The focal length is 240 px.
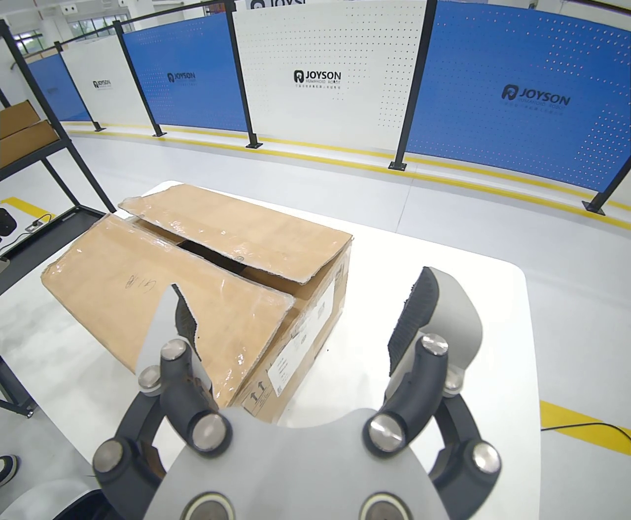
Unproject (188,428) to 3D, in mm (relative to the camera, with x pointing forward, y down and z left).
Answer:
(62, 44, 32)

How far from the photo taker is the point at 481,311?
0.39 metres

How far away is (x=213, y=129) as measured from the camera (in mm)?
2634

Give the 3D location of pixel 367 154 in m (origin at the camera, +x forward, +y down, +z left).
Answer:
(2.158, -0.957, -0.527)

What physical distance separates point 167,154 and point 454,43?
102.88 inches

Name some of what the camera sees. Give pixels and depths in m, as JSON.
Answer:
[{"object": "pen scribble", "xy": [141, 283], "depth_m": 0.237}]

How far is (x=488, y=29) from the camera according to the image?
1275mm

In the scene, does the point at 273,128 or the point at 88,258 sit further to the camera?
the point at 273,128

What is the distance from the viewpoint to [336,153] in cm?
221.2

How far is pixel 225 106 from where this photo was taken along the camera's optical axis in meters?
2.36

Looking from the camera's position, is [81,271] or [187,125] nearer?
[81,271]

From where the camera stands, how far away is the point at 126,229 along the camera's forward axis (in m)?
0.28

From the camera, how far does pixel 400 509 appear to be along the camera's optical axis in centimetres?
4.5

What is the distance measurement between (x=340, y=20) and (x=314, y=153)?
3.206ft

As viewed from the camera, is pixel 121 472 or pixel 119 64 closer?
pixel 121 472

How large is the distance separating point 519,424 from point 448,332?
34.3cm

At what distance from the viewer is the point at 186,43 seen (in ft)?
6.68

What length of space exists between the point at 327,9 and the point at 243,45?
77.3 cm
